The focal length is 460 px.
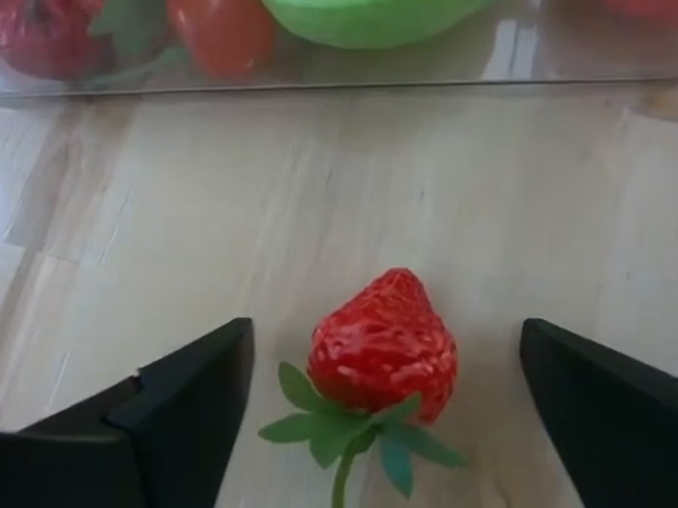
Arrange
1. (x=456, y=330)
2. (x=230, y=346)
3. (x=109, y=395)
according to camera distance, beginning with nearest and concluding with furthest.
(x=109, y=395) → (x=230, y=346) → (x=456, y=330)

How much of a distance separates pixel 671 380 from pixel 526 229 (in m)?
0.05

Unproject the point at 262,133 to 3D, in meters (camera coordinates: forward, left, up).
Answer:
(0.126, 0.021, 0.033)

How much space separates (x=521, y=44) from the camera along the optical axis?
12.5cm

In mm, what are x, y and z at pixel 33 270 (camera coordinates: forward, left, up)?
(124, 83, -4)

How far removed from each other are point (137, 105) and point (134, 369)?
7.3cm

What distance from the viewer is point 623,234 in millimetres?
114

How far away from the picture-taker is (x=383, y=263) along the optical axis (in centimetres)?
11.7

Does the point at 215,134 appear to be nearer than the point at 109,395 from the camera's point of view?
No

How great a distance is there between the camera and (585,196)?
117 mm

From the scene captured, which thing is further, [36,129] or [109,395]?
[36,129]

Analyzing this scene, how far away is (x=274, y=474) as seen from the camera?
0.11m

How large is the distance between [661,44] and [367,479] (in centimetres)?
13.8

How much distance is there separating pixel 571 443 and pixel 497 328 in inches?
1.27

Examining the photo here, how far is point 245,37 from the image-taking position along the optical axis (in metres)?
0.11

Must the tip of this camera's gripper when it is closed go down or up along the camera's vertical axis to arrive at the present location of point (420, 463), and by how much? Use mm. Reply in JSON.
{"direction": "down", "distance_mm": 30}

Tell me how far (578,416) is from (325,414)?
0.05m

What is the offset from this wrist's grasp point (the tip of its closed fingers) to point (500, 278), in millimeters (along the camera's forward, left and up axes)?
(5, -29, 14)

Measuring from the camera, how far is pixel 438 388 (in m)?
0.09

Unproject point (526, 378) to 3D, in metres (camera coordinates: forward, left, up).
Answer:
(0.105, -0.044, -0.029)

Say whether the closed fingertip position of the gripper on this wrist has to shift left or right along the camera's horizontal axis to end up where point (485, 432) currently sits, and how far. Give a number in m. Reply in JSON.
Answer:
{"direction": "right", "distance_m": 0.023}

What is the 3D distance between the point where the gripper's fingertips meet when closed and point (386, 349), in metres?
0.02

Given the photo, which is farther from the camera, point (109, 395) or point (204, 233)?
point (204, 233)

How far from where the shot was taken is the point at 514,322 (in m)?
0.11

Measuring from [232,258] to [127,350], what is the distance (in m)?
0.04

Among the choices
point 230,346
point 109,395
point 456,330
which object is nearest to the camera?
point 109,395

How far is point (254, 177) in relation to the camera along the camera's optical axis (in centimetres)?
12.4
